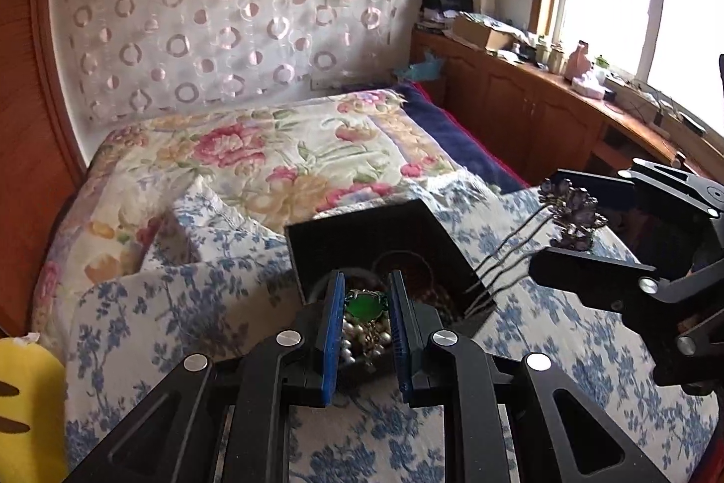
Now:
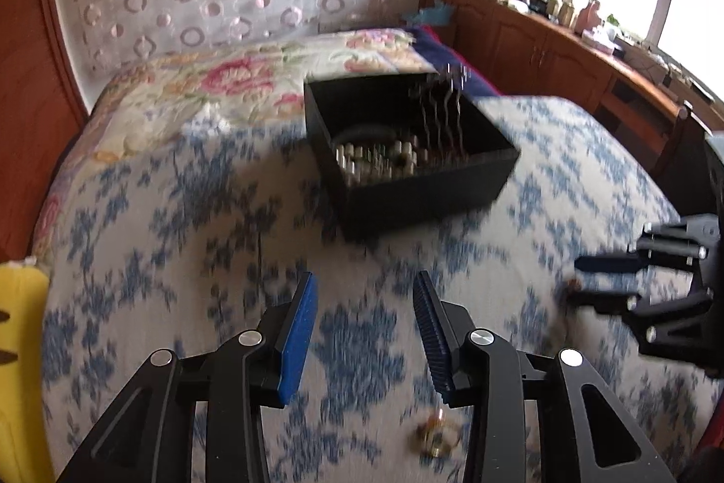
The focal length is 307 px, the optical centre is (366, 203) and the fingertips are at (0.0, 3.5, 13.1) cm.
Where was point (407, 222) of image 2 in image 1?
[384, 373]
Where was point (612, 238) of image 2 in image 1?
[591, 348]
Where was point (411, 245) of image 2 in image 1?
[389, 392]
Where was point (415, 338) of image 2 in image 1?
[391, 471]
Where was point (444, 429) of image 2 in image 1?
out of view
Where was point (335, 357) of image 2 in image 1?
out of view
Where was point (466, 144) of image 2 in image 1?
[444, 281]
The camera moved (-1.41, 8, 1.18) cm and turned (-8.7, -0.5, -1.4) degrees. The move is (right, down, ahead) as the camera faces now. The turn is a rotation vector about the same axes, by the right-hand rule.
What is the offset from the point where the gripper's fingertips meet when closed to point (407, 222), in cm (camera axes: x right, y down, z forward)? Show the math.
Same point in image 1: (384, 373)
Lens distortion: too large to triangulate
Depth by eye ≈ 20.4 cm
Right of the camera = (x - centre x) * depth / focal length = (407 - 366) * 20.4 / 307 = 2.7 cm
Down from the camera = (y - centre y) * depth / focal length = (222 - 203) * 20.4 / 307 = 1.3 cm
Offset = (right, down, depth) - fingertips = (2.7, 1.3, 20.4) - (0.0, 3.5, 13.1) = (2.7, -2.2, 7.3) cm
Between the fingers? no
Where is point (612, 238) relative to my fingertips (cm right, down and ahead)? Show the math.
Same point in image 1: (591, 348)
Lens distortion: too large to triangulate
Depth by eye ≈ 21.9 cm
Right of the camera ≈ 23.3 cm
Down from the camera ≈ 3.3 cm
Offset = (right, down, depth) - fingertips = (23.3, 3.3, 21.9) - (0.0, 3.5, 13.1) = (23.3, -0.2, 8.8) cm
Between the fingers? no
